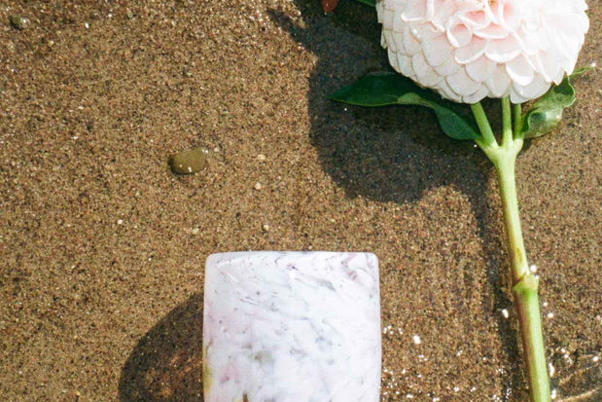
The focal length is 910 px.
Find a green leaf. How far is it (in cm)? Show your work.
Pixel: (406, 96)
Endpoints: (342, 87), (478, 133)
Span in the image = sqrt((478 - 342)**2 + (133 - 87)**2) = 144 px
Physical span ~ 5.8 cm
Distance from the camera = focal length * physical span / span in the image = 910 * 5.8 / 144 = 36.7 cm
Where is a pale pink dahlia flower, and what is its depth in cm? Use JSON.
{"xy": [480, 16], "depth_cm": 32.6}
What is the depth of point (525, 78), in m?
0.337
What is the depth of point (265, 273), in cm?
31.6
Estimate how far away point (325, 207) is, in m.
0.378
